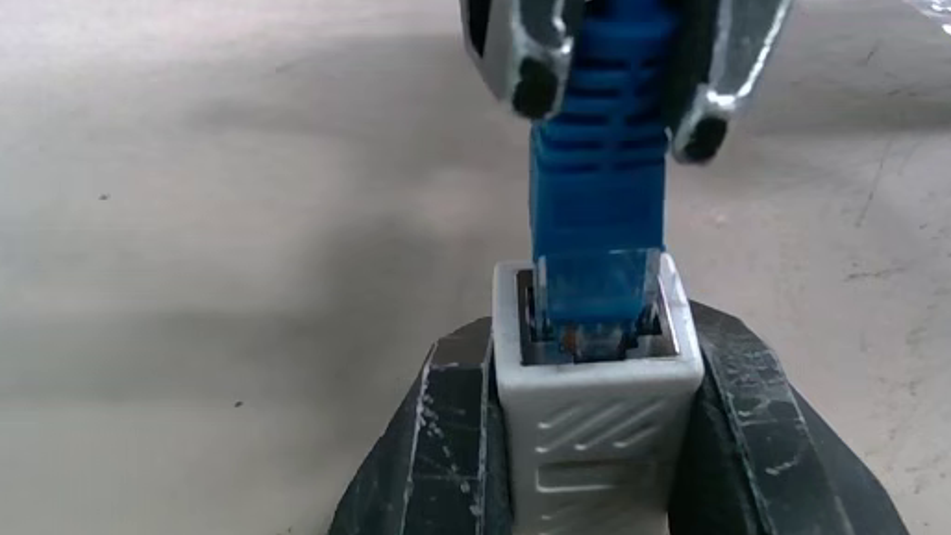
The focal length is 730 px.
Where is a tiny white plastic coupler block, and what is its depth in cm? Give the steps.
Location: (596, 428)
Edge pixels: (502, 406), (693, 395)
Span in the image = √((693 − 502)² + (406 − 395)²) = 191 px
True span ≈ 1.9 cm
Depth = focal length × true span ÷ span in the image = 730 × 1.9 ÷ 191 = 7.3 cm
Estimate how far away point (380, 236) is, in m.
0.122
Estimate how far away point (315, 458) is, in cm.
9.0
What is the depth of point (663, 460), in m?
0.078
